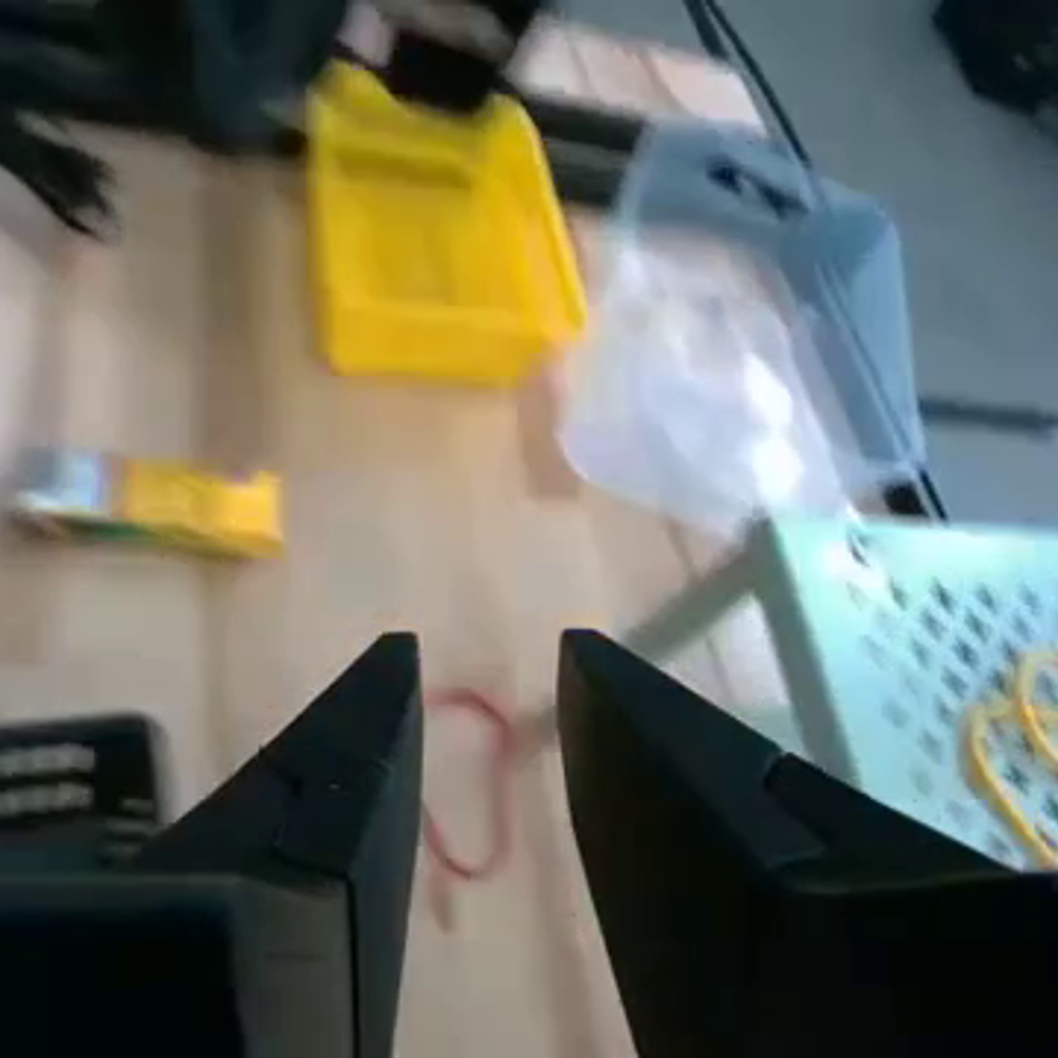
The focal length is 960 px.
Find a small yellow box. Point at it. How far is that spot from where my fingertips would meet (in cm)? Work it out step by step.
Where the fingertips would meet: pixel (512, 686), depth ≈ 10.9 cm
Small yellow box: pixel (445, 274), depth ≈ 48.0 cm
Ahead = object depth - fingertip depth = 48.0 - 10.9 = 37.1 cm
Right of the fingertips ≈ 0.2 cm
Down from the fingertips ≈ -14.2 cm
Distance = √(ahead² + right² + down²) = √(37.1² + 0.2² + (-14.2)²) = 39.7 cm
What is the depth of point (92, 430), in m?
0.374
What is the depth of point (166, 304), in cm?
41.8
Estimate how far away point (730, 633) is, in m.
0.422
